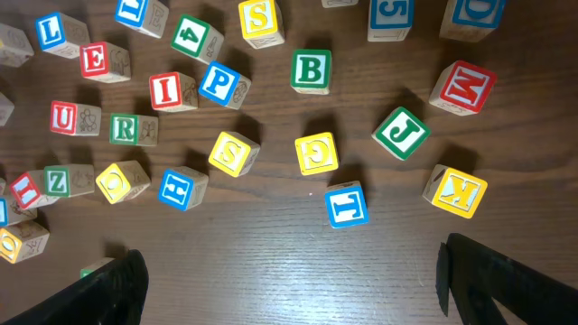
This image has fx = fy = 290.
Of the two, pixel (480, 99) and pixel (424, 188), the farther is pixel (424, 188).
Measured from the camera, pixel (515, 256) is 23.6 cm away.
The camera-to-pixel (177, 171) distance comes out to 26.5 cm.
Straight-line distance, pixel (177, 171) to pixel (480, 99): 24.9 cm.
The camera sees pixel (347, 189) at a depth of 23.0 cm.
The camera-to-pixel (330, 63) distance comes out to 22.9 cm.
